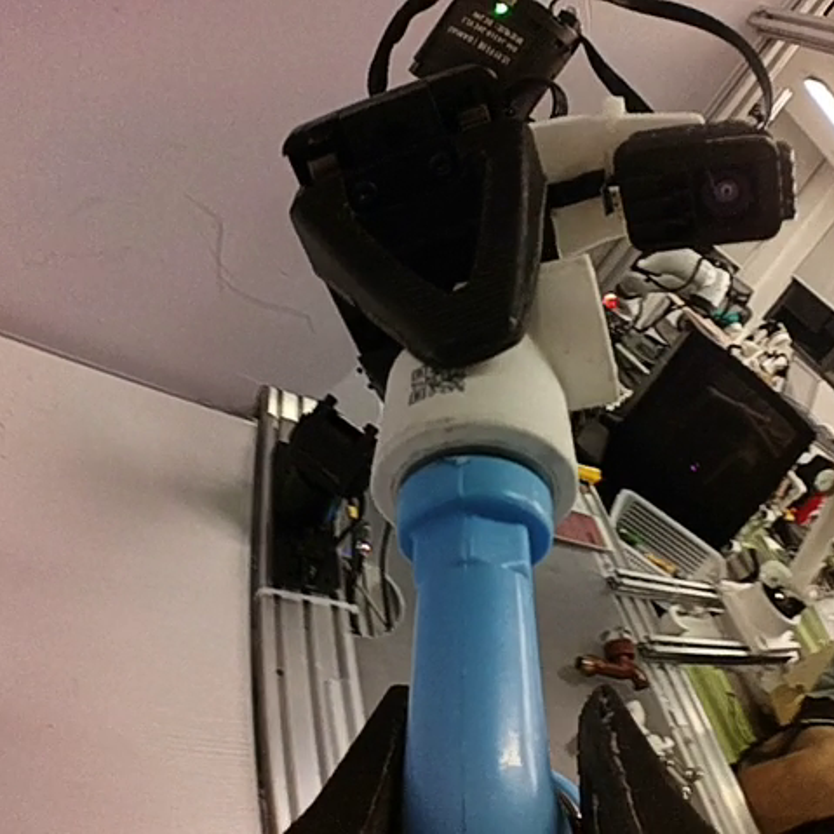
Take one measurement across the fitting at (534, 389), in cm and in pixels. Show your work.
Real span ≈ 4.8 cm
Opposite edges: (387, 389), (618, 389)
Span in pixels = 618 - 387 = 231 px
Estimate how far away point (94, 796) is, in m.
0.28
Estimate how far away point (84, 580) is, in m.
0.41
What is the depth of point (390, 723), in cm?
8.0
